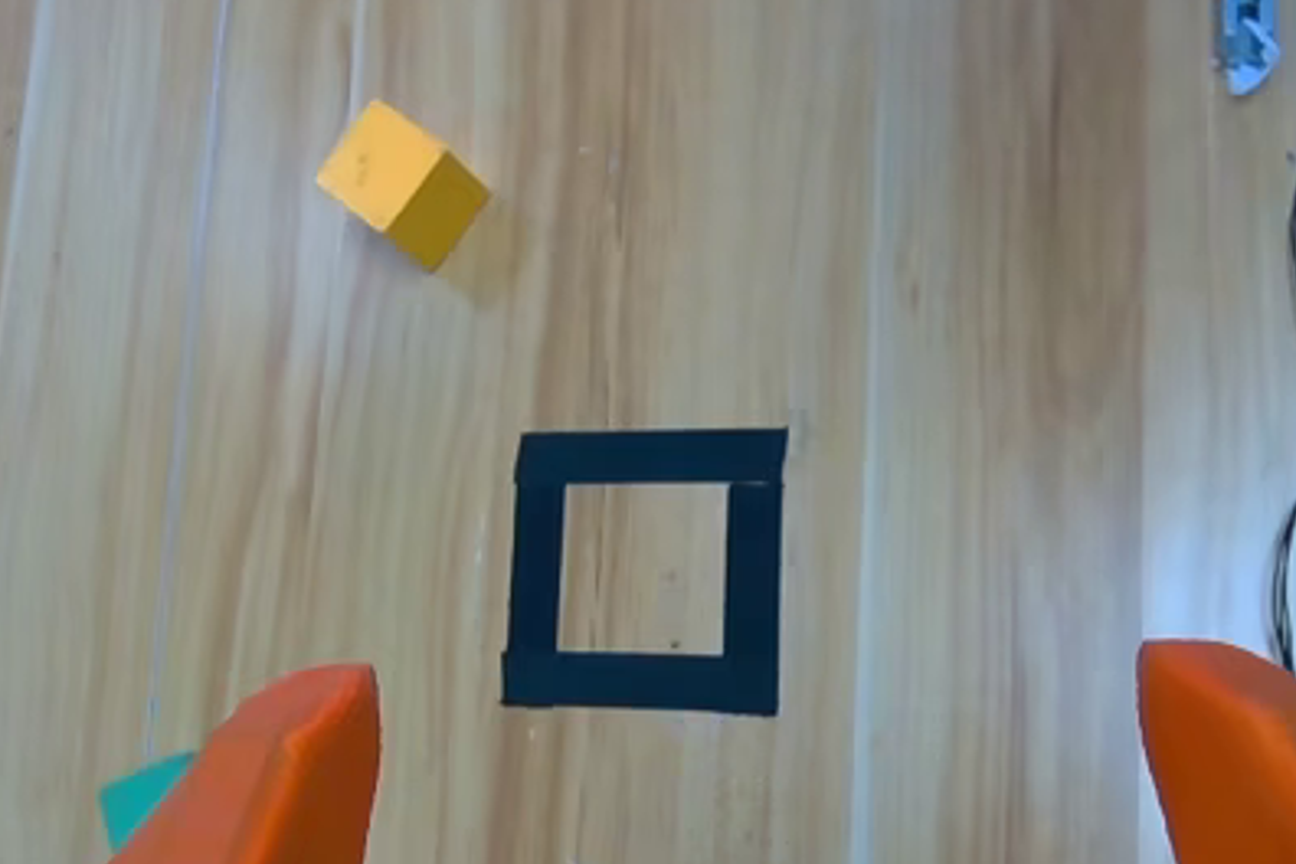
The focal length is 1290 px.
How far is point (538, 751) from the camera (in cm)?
46.8
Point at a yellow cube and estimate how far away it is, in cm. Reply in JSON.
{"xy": [404, 184], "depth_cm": 46.8}
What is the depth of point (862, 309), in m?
0.454
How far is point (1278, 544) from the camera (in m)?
0.405
